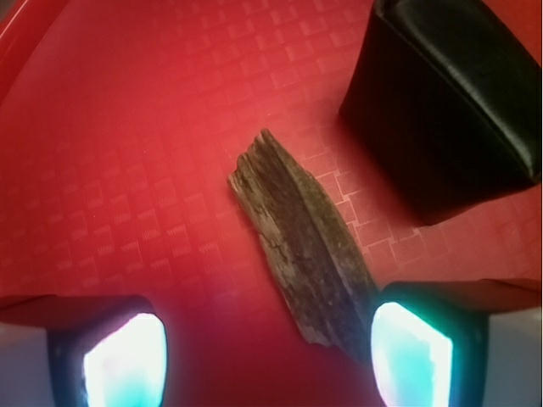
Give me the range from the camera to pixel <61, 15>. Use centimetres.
11.0

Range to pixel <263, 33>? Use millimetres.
100

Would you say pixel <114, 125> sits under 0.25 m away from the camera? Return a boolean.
True

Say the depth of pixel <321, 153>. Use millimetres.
91

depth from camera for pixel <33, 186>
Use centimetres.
9.8

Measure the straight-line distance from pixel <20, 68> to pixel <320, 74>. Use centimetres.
12.3

